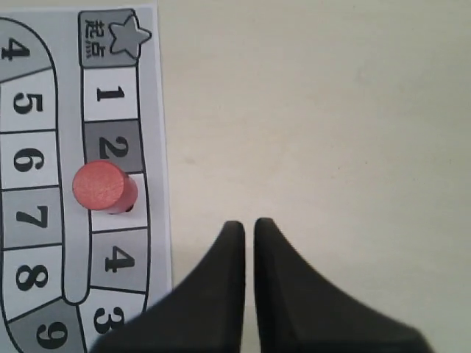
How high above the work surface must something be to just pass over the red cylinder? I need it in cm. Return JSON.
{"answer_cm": 5.6}
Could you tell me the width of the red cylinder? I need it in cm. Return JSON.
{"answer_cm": 3.2}
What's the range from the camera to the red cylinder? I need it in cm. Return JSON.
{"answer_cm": 24.5}
